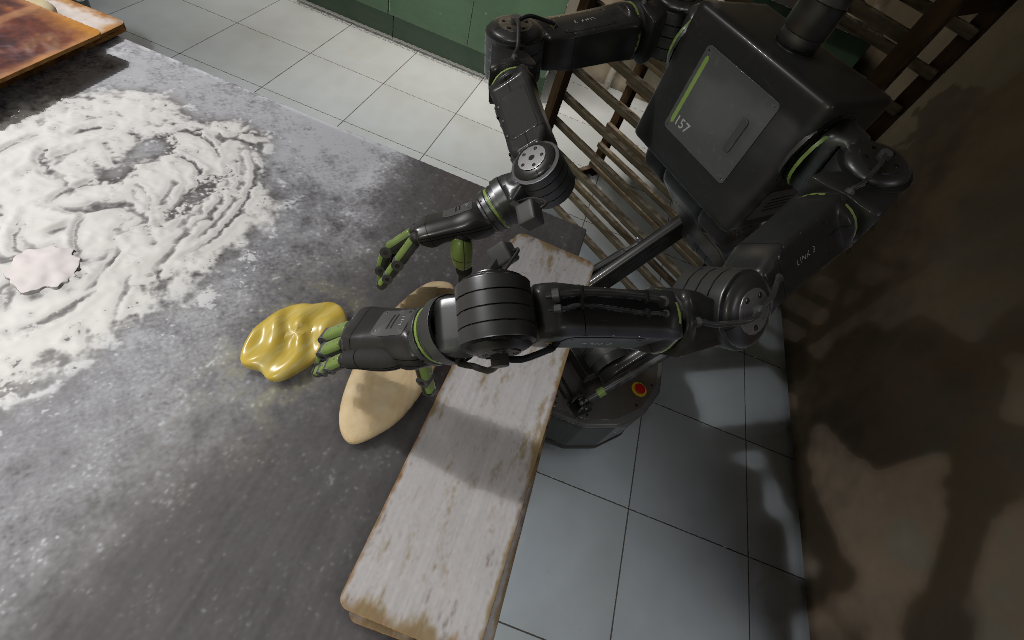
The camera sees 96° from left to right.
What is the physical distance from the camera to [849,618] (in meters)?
1.235

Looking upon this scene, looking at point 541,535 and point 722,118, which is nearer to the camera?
point 722,118

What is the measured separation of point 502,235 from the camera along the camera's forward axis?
824mm

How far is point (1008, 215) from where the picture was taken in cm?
124.9

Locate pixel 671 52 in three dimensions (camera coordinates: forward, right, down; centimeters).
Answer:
(77.5, 26.9, -45.1)

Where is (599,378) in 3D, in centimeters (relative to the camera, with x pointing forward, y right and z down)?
(135.0, 25.7, 17.2)

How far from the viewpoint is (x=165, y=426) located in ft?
1.706

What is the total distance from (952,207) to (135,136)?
6.893 feet

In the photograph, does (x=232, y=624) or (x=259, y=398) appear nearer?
(x=232, y=624)

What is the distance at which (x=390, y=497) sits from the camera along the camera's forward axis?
0.519m

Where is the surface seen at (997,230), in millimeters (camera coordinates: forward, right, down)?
(1262, 1334, -246)

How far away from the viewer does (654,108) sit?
0.839 meters

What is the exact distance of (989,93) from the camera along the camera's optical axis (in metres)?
1.467

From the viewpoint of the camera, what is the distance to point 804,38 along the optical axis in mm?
650

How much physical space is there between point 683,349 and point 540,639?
1.043m

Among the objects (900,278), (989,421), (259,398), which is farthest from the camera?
(900,278)

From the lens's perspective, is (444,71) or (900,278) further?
(444,71)

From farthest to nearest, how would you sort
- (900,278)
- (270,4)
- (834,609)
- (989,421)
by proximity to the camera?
1. (270,4)
2. (900,278)
3. (834,609)
4. (989,421)

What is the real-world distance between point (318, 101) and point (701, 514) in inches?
91.54

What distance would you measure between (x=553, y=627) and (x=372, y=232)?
1083 mm

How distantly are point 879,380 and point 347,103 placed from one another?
7.898 ft

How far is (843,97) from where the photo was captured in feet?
2.030

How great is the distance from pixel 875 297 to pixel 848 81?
1242mm
